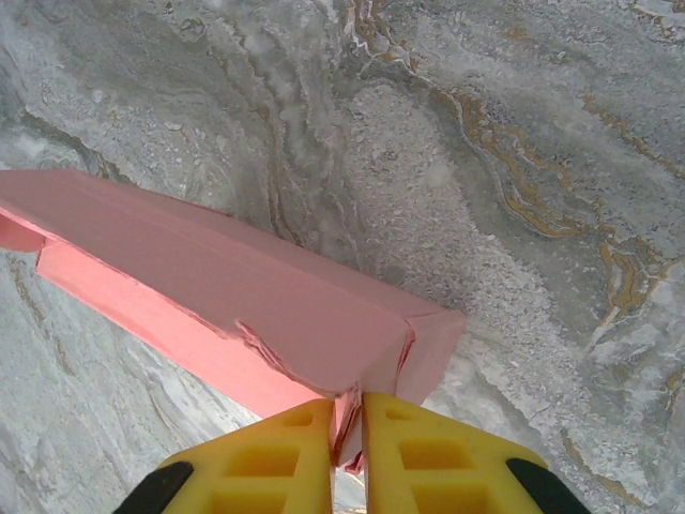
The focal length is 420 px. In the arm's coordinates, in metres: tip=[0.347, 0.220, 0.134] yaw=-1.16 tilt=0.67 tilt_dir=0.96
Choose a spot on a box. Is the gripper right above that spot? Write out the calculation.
Box: at (214, 289)
Going straight down, the gripper lands at: (348, 415)
Gap right in the picture ≈ -0.042 m
Gap up in the picture ≈ 0.029 m
Picture right, in the arm's axes = (cos(yaw), sin(yaw)) = (cos(-1.16), sin(-1.16)) = (0.399, -0.917)
Picture up, in the arm's axes = (-sin(yaw), cos(yaw)) = (0.917, 0.399)
Move = gap right × picture right + gap up × picture up = -0.042 × (0.399, -0.917) + 0.029 × (0.917, 0.399) = (0.010, 0.050) m
Target = tip + move = (0.347, 0.220) + (0.010, 0.050) = (0.357, 0.270) m
Distance to move = √(0.010² + 0.050²) = 0.051 m
Lined up (within 0.02 m)? 0.051 ≥ 0.02, so no
